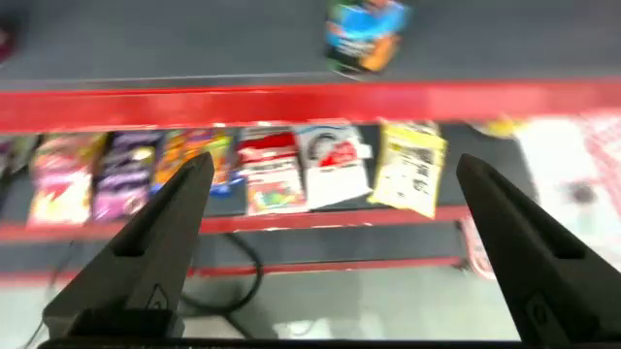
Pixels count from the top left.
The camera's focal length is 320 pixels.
Query: Tell me if the point at x=382, y=159 is farther away than the point at x=22, y=76.
(a) Yes
(b) No
Result: (a) Yes
Query: Which lies at a shorter distance from the camera: the point at x=88, y=276 or the point at x=68, y=59?
(a) the point at x=88, y=276
(b) the point at x=68, y=59
Result: (a) the point at x=88, y=276
Query: Looking at this photo, what's the depth of the point at x=297, y=153?
(a) 52.8 inches
(b) 26.6 inches
Result: (b) 26.6 inches
Query: Determine whether the point at x=220, y=299 is positioned farther from the camera than the point at x=342, y=143.
(a) Yes
(b) No
Result: (a) Yes
